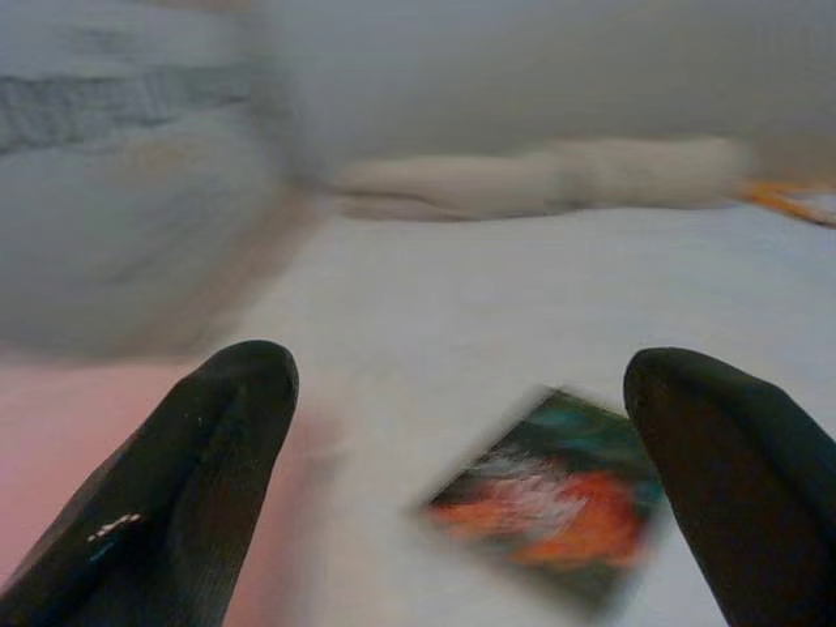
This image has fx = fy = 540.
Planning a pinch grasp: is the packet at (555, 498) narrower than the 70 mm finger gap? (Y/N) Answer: N
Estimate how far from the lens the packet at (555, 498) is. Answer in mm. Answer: approx. 397 mm
